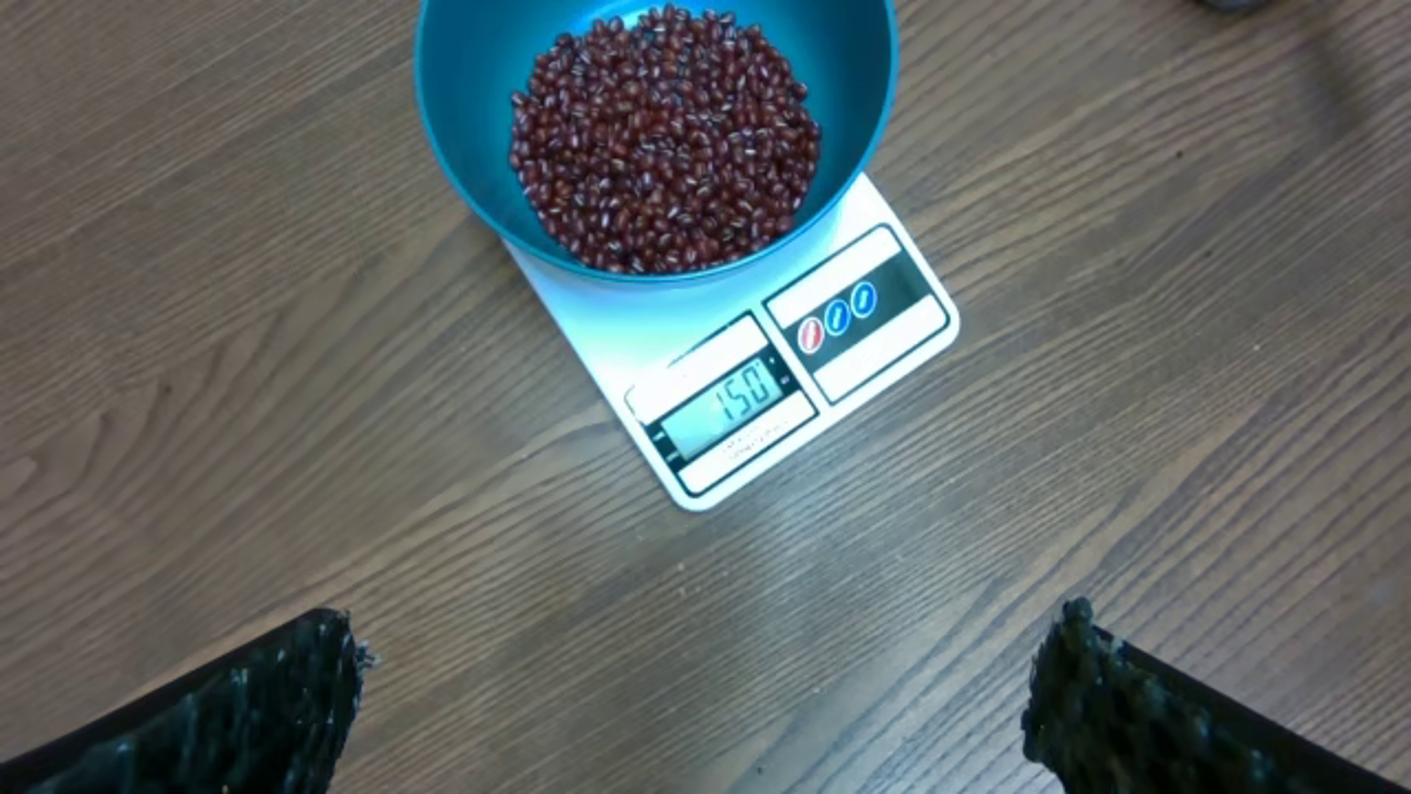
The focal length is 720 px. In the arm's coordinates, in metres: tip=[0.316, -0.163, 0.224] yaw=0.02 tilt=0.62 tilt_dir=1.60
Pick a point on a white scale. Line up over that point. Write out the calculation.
White scale: pixel (741, 356)
Going straight down, the gripper lands at: (710, 557)
Error right in the picture ≈ 0.013 m
Error up in the picture ≈ 0.087 m
Picture right, in the arm's axes = (cos(yaw), sin(yaw)) = (cos(0.02), sin(0.02)) = (1.000, 0.020)
Picture up, in the arm's axes = (-sin(yaw), cos(yaw)) = (-0.020, 1.000)
Move = error right × picture right + error up × picture up = 0.013 × (1.000, 0.020) + 0.087 × (-0.020, 1.000) = (0.011, 0.087) m
New position = tip + move = (0.316, -0.163) + (0.011, 0.087) = (0.327, -0.076) m
Length of the move = √(0.011² + 0.087²) = 0.088 m
Lined up already (within 0.02 m)? 0.088 ≥ 0.02, so no
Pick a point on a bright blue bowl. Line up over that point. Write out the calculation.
Bright blue bowl: pixel (481, 36)
Going straight down, the gripper lands at: (710, 557)
Error right in the picture ≈ -0.089 m
Error up in the picture ≈ 0.200 m
Picture right, in the arm's axes = (cos(yaw), sin(yaw)) = (cos(0.02), sin(0.02)) = (1.000, 0.020)
Picture up, in the arm's axes = (-sin(yaw), cos(yaw)) = (-0.020, 1.000)
Move = error right × picture right + error up × picture up = -0.089 × (1.000, 0.020) + 0.200 × (-0.020, 1.000) = (-0.093, 0.198) m
New position = tip + move = (0.316, -0.163) + (-0.093, 0.198) = (0.223, 0.035) m
Length of the move = √((-0.093)² + 0.198²) = 0.219 m
Lined up already (within 0.02 m)? 0.219 ≥ 0.02, so no
